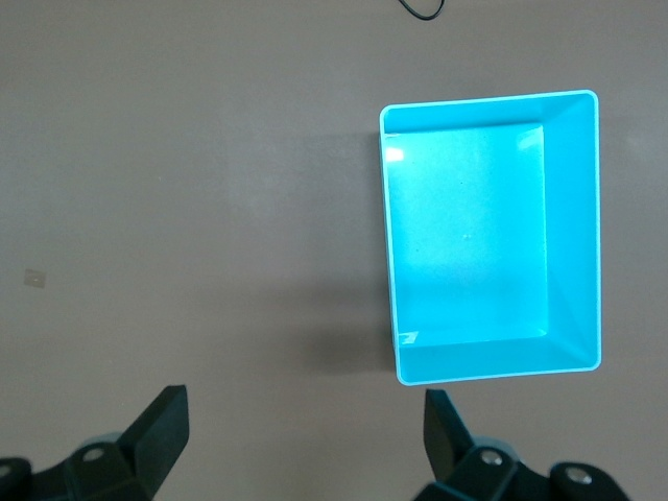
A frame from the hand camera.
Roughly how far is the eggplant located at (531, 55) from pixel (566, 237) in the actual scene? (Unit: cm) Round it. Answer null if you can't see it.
null

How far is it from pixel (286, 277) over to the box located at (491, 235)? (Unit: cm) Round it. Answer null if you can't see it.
around 29 cm

